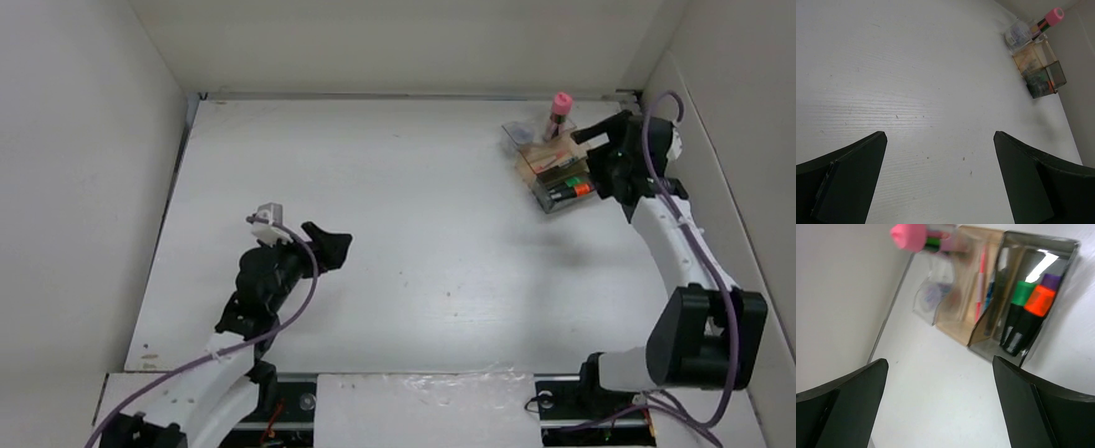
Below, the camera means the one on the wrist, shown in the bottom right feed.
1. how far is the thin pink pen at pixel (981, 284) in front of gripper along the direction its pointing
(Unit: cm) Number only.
18.7
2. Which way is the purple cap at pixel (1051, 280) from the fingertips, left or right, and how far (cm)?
right by 13.5
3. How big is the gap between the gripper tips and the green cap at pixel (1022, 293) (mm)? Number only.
170
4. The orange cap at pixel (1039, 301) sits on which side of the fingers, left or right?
right
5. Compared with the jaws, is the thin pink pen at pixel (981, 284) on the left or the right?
right
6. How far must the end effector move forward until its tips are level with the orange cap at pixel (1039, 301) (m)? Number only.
0.099
